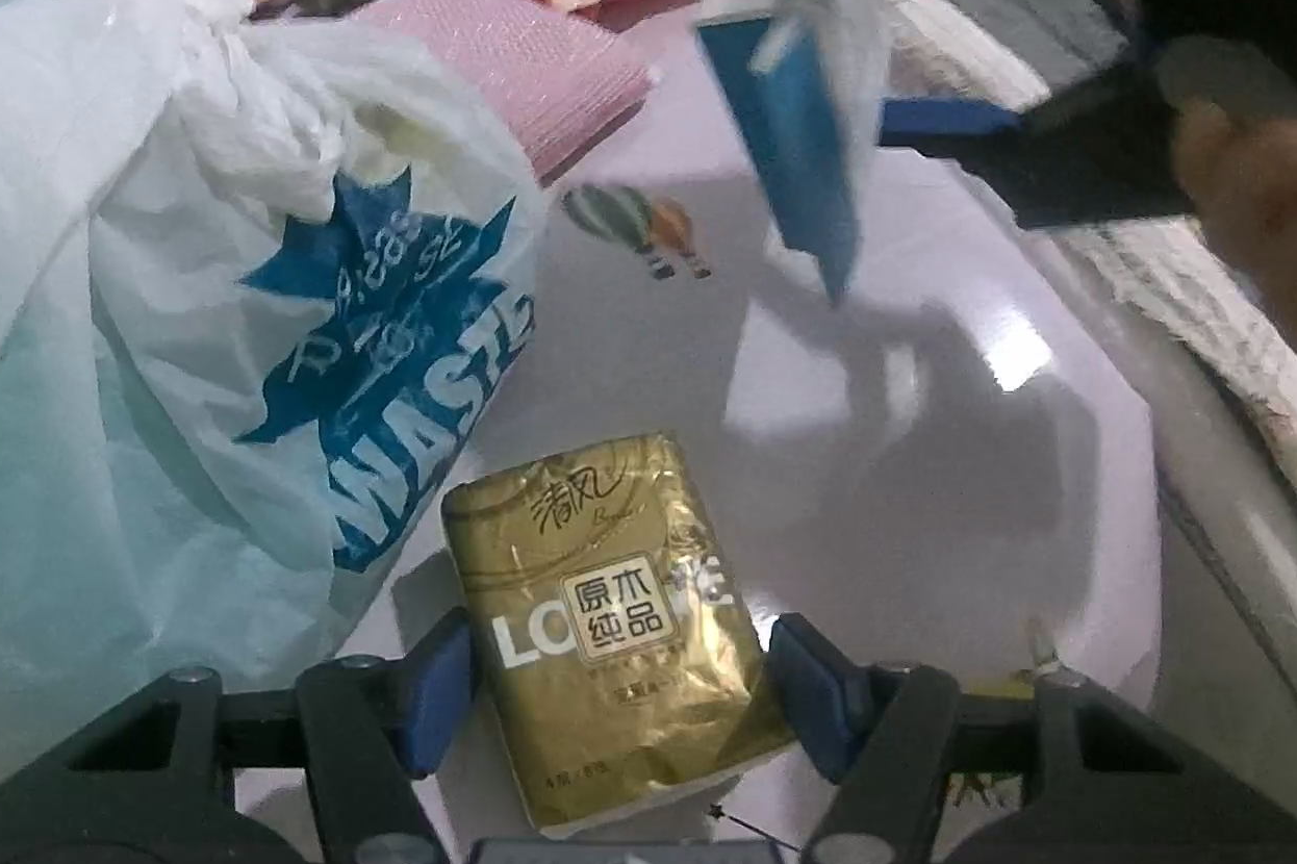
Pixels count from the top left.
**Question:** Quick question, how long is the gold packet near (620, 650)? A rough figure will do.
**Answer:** 7 centimeters

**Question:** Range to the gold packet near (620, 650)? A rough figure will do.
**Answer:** 13 centimeters

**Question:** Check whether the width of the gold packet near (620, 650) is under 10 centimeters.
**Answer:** Yep

